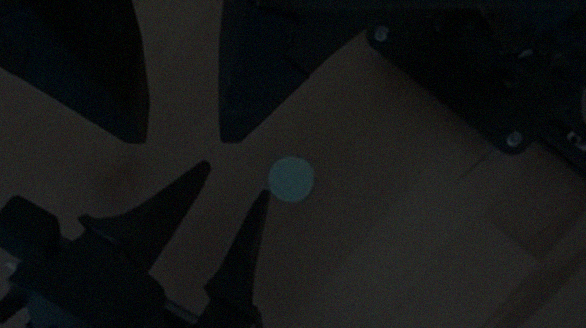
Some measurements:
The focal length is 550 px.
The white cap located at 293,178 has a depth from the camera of 0.38 metres.
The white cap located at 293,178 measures 0.03 metres across.
